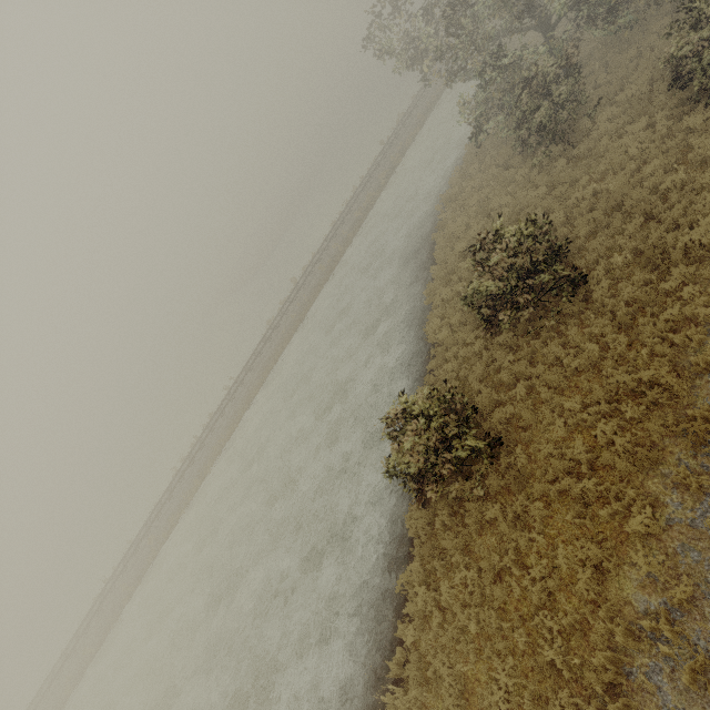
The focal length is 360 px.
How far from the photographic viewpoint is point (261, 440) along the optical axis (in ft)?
74.7

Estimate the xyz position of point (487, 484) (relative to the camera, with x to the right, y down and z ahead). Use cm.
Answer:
(345, 336, 924)

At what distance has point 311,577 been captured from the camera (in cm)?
1293

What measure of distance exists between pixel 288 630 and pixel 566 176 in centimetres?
1897

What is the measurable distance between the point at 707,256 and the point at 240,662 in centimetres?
1945

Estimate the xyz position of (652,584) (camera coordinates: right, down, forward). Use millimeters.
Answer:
(5182, 3985, 6176)

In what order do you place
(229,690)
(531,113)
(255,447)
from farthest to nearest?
(255,447) > (531,113) > (229,690)

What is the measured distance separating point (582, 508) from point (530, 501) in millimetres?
1101

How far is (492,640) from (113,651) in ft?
89.8

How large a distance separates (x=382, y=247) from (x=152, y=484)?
34769 mm

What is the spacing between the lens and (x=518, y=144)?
1606 cm

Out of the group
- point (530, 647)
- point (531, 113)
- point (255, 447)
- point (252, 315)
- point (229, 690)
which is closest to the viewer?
point (530, 647)

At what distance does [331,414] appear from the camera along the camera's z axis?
18.0 m

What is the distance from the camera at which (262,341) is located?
31.5 metres

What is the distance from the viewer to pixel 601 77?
15.0 meters

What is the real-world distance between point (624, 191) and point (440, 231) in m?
8.52

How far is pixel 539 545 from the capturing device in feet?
25.2

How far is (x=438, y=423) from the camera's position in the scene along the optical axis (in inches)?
335

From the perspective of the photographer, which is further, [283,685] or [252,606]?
[252,606]

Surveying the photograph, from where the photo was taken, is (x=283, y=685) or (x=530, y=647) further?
(x=283, y=685)
